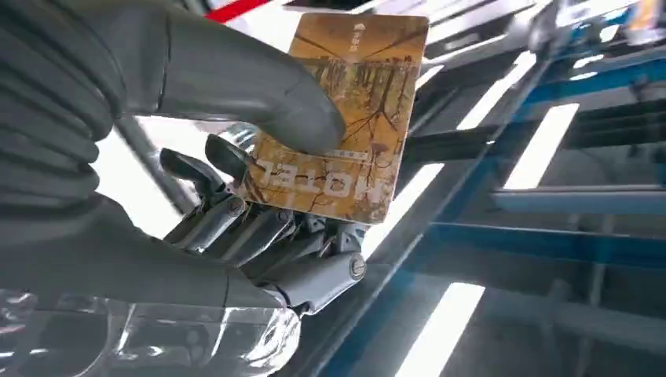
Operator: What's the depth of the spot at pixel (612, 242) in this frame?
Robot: 180 centimetres
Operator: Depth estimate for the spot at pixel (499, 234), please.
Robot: 217 centimetres
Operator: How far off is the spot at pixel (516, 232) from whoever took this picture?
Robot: 209 centimetres
